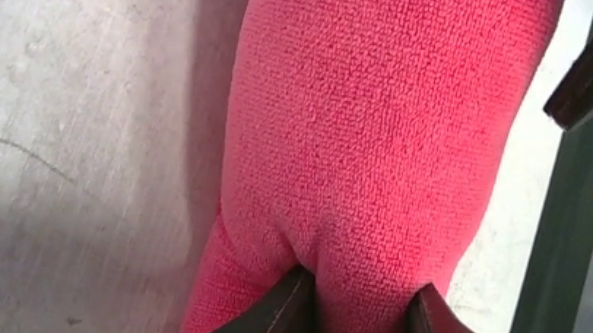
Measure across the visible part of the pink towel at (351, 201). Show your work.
Real span ~ 5.9 cm
Opposite edges: (224, 164), (471, 237)
Span in pixels = sqrt((471 - 224)**2 + (237 - 164)**2) = 258 px
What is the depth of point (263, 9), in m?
0.119
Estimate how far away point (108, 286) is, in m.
0.134
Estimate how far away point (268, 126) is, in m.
0.121
